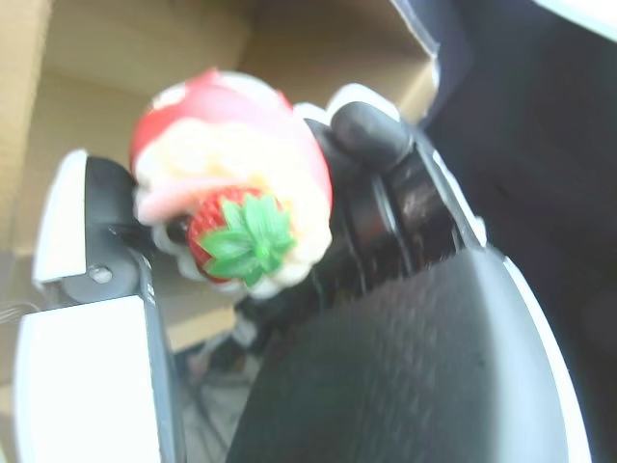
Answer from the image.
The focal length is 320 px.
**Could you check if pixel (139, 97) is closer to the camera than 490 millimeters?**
Yes

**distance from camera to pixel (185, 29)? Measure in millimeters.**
248 millimeters

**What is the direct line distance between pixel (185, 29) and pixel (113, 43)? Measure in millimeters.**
55 millimeters

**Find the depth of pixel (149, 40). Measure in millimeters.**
238 millimeters

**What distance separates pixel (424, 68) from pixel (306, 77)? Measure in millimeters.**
96 millimeters

